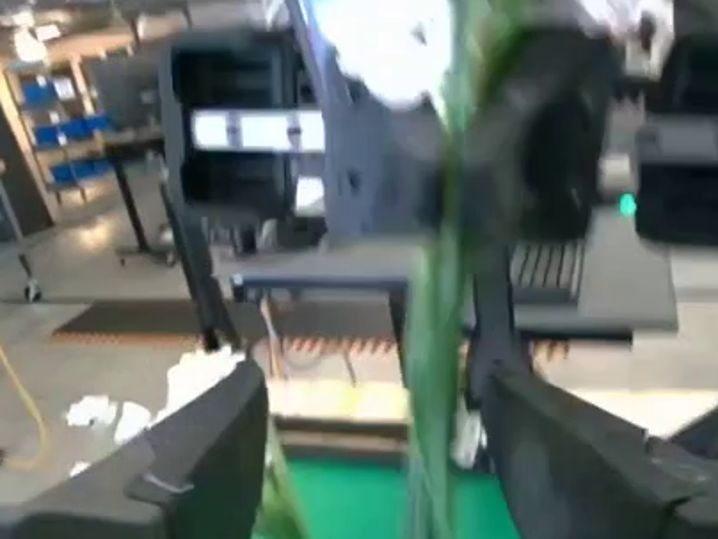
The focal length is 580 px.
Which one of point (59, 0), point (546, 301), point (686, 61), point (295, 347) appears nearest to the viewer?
point (686, 61)

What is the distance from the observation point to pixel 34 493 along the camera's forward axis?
6.882 ft

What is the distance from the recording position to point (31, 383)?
293.8 cm

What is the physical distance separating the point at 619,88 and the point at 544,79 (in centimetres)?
3.1

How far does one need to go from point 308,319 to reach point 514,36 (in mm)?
2968

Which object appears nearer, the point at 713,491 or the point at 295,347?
the point at 713,491

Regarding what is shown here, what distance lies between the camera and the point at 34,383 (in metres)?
2.931

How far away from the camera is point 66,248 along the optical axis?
17.119 feet

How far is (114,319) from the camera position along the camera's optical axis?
359.4 cm

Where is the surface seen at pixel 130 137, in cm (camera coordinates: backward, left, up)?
(-430.5, 174.3, 100.0)

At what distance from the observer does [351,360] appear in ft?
8.513

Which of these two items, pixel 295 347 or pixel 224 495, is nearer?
pixel 224 495

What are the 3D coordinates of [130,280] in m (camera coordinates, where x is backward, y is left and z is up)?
(-4.242, 1.727, -0.081)

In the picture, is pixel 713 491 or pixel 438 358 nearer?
pixel 713 491

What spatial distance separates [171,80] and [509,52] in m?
0.102

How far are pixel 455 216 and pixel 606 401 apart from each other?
75.6cm

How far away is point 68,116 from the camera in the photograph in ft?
17.420

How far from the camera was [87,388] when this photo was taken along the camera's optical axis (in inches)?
110.61

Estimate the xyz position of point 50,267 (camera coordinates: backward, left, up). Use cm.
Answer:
(-482.1, 267.5, 1.6)

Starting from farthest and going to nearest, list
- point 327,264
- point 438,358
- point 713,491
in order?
point 327,264 > point 438,358 > point 713,491

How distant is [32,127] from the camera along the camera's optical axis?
17.312 feet

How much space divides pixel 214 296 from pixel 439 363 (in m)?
2.619

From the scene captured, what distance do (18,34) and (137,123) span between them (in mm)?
1987
